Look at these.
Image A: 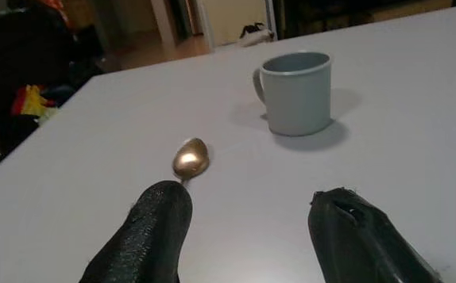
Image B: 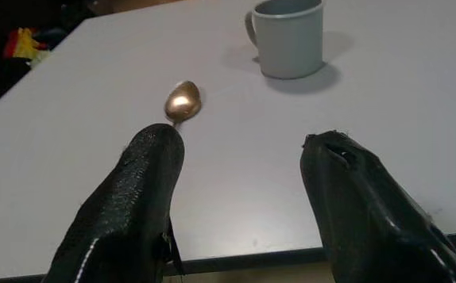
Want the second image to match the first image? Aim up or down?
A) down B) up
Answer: B
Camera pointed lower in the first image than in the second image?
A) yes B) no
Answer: B
